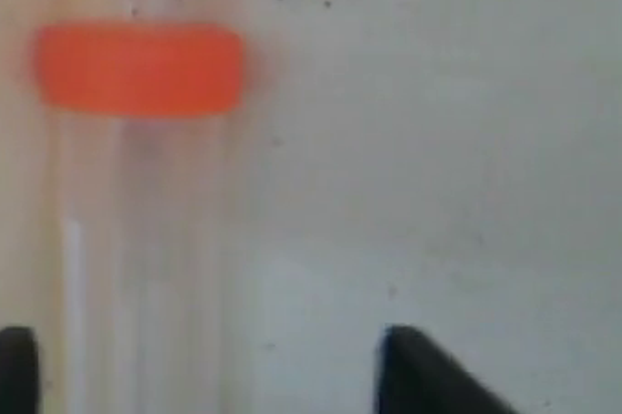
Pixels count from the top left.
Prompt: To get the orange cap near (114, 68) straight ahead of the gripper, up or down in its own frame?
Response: up

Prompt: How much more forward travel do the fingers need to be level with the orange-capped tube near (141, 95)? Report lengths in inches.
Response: 1.3 in

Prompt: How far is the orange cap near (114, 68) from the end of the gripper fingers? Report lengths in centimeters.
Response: 5.2 cm

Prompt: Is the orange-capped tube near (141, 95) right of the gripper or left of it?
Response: left

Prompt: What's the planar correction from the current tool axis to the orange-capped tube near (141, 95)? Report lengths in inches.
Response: left by 0.4 in and up by 1.2 in

